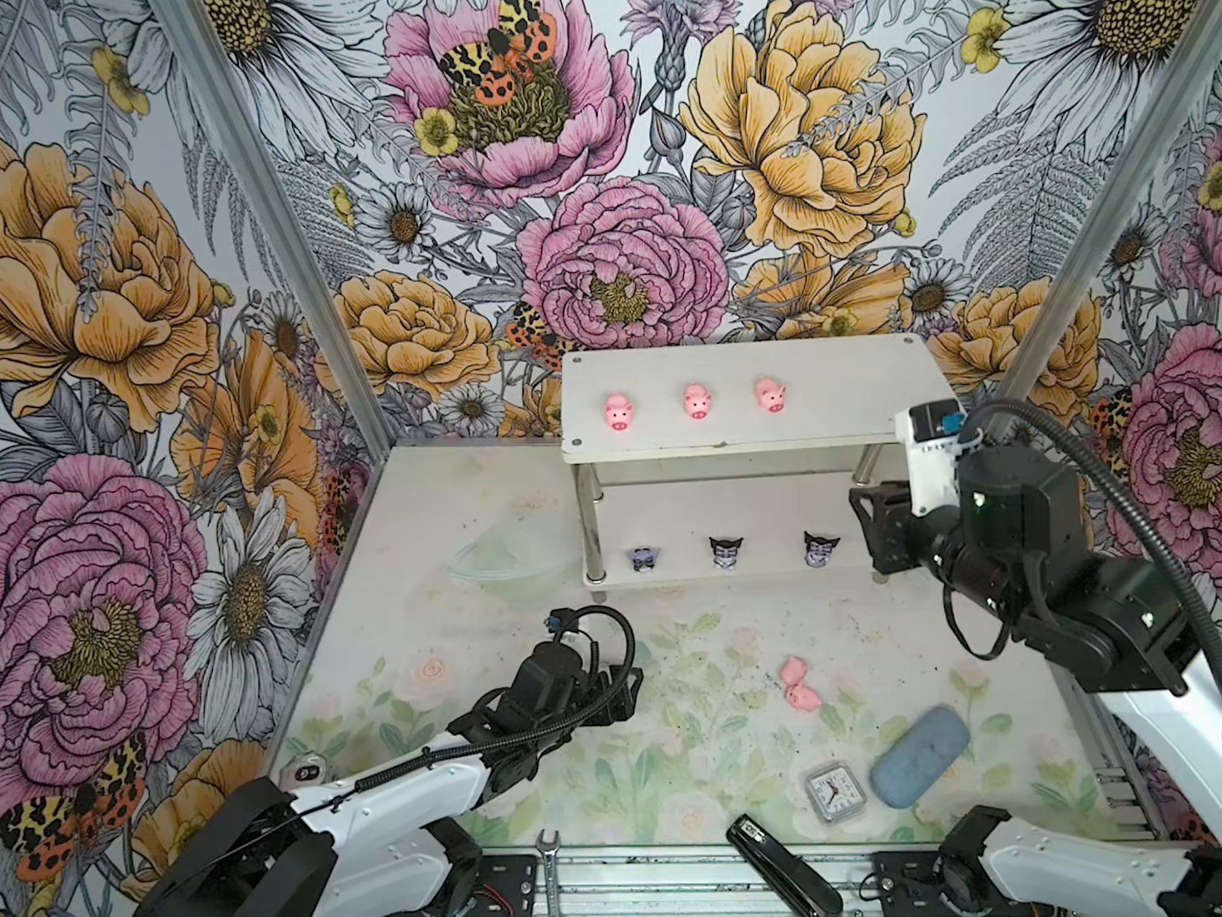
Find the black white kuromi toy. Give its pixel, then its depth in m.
(725, 551), 0.939 m
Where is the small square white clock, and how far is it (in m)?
(837, 794), 0.805 m
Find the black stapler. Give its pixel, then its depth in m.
(798, 888), 0.706 m
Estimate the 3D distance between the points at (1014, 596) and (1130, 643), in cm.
7.9
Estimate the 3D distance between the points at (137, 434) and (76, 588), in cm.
16.9
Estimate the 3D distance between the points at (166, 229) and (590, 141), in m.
0.517
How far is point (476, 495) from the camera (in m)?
1.145
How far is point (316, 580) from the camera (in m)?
1.033
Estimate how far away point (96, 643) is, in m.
0.627
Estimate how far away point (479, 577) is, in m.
1.033
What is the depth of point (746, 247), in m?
0.970
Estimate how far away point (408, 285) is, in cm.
100.5
